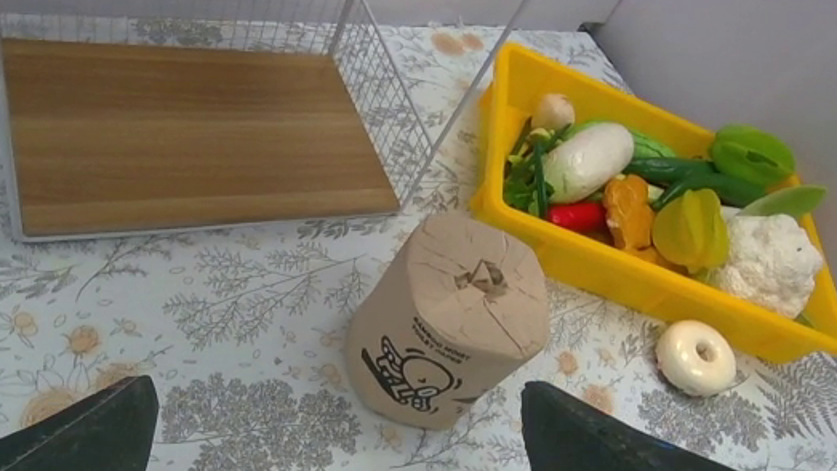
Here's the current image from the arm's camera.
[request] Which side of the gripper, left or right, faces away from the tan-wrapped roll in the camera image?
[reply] left
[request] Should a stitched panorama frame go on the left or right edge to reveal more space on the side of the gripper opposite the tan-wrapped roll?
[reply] left
